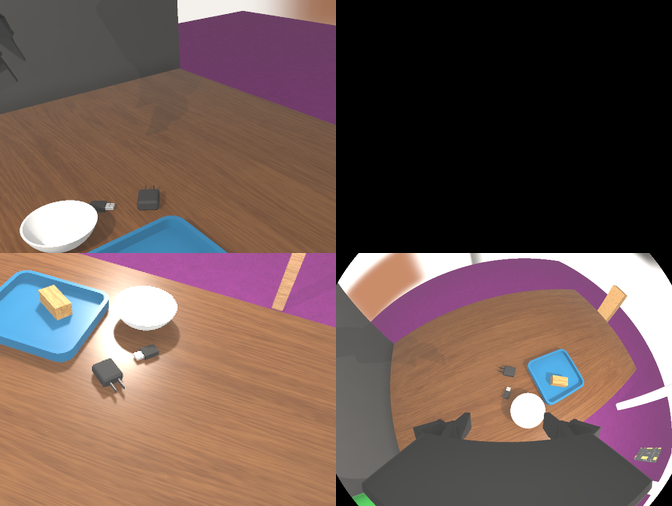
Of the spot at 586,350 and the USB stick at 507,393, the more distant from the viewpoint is the spot at 586,350.
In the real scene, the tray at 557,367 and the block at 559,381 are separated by 6 centimetres, point to point.
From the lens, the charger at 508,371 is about 38 centimetres away.
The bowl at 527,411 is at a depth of 35 centimetres.
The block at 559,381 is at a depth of 35 centimetres.
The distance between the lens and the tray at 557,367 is 39 centimetres.
